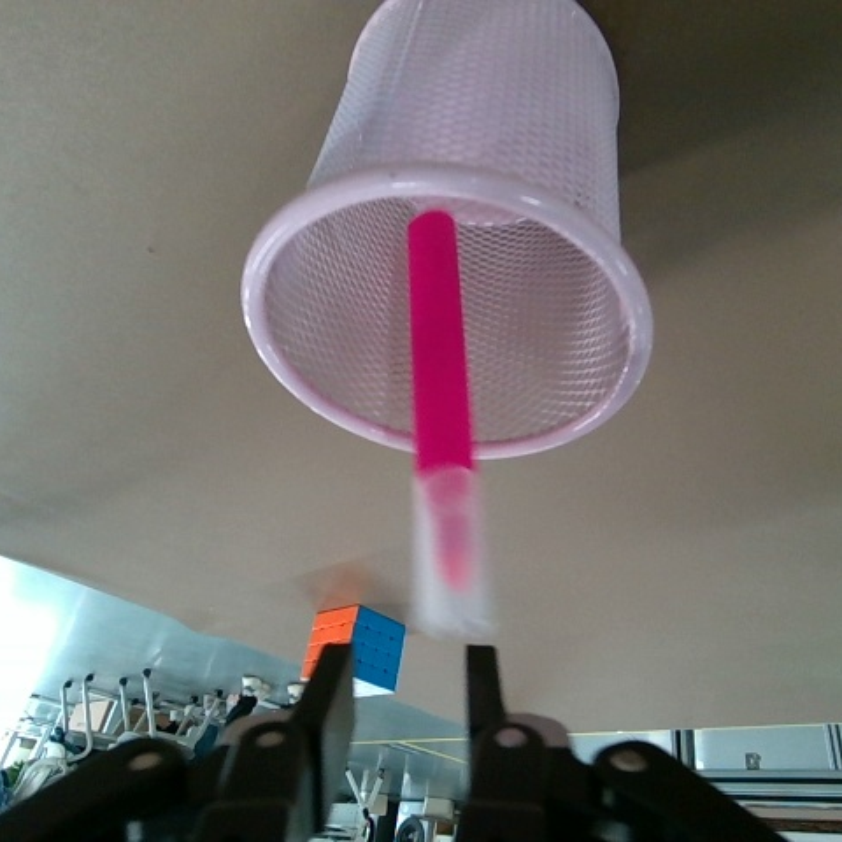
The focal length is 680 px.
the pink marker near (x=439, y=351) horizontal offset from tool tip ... 0.8 cm to the right.
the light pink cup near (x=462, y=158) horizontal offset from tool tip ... 1.3 cm to the right.
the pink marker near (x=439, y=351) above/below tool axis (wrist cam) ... 8.0 cm up.
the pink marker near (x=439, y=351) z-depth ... 14.5 cm.
